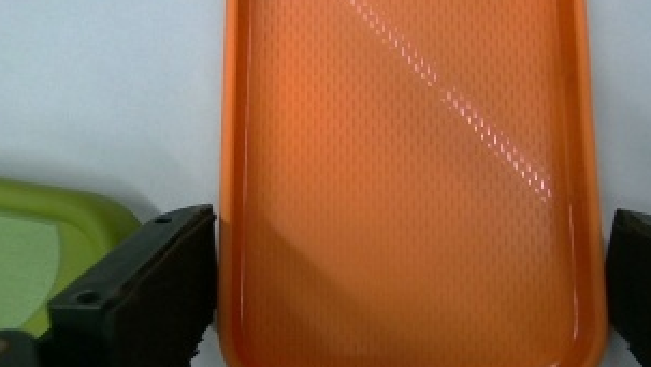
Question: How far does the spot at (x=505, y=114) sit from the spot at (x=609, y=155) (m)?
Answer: 0.030

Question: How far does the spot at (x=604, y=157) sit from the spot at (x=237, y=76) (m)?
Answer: 0.079

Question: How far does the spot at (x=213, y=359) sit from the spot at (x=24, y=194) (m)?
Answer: 0.051

